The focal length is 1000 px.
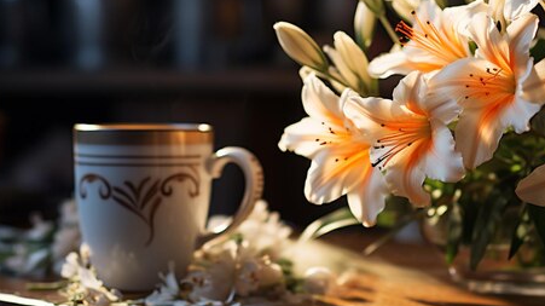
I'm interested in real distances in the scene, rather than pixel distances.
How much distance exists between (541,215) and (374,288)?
0.21 metres

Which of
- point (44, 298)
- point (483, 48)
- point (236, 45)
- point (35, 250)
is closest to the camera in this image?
point (483, 48)

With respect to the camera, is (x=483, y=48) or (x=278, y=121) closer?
(x=483, y=48)

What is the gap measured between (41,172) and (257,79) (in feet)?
2.32

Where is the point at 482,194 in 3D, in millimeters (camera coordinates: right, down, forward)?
(191, 37, 905)

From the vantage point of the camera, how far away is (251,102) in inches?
97.2

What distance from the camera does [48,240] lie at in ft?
3.60

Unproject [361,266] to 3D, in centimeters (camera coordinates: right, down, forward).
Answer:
(10, 12, 109)

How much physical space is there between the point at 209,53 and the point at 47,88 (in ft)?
1.52

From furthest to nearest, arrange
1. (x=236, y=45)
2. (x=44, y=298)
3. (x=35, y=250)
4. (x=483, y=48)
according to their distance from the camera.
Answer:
1. (x=236, y=45)
2. (x=35, y=250)
3. (x=44, y=298)
4. (x=483, y=48)

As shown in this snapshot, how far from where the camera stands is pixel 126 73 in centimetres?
247

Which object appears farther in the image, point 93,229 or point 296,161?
point 296,161

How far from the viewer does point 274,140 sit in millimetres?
2537

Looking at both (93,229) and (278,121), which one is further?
(278,121)

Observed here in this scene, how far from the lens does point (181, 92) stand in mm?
2471

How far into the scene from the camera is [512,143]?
2.85ft

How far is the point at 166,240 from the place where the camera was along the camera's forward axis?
90cm

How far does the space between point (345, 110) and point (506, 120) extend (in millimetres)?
131

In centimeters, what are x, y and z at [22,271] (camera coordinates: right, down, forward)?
(-25, 12, 102)

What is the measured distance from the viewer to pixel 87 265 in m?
0.92

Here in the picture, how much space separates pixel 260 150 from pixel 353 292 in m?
1.61

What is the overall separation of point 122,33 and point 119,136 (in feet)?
5.67

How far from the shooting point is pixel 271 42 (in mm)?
2460
